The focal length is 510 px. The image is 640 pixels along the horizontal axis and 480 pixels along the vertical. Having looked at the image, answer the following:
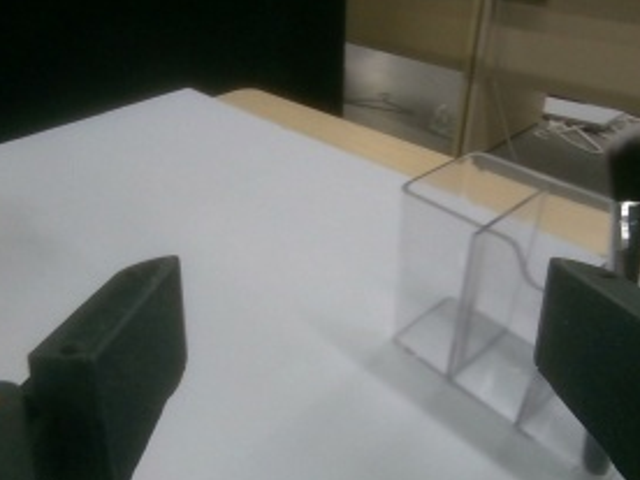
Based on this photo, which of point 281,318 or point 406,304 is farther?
point 281,318

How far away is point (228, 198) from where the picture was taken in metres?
0.433

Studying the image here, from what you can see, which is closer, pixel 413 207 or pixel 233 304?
pixel 413 207

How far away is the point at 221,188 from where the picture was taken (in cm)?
44.9

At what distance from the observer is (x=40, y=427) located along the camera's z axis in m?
0.062

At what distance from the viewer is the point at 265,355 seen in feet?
0.935

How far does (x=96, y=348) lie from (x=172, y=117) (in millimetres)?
562

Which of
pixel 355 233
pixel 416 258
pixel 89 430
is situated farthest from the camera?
pixel 355 233

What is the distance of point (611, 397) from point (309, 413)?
19.1cm

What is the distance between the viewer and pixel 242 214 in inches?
16.21

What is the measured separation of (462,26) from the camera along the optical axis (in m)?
1.662

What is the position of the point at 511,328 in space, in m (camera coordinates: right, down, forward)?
(0.086, 0.040, 0.225)

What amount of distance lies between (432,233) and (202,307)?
16.2 centimetres

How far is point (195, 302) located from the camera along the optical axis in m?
0.324

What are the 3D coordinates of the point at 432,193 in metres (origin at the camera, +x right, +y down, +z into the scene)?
(0.056, -0.023, 0.251)

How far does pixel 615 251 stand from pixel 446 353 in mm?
101

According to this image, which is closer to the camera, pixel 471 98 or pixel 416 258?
pixel 416 258

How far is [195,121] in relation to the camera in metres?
0.576

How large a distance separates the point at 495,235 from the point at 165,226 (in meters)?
0.277

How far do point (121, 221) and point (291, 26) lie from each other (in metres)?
1.203

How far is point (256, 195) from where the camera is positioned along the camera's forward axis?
43.7cm

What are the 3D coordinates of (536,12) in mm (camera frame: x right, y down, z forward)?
(634, -665, 1488)

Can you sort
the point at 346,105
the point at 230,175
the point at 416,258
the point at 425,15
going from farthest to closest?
the point at 346,105 → the point at 425,15 → the point at 230,175 → the point at 416,258
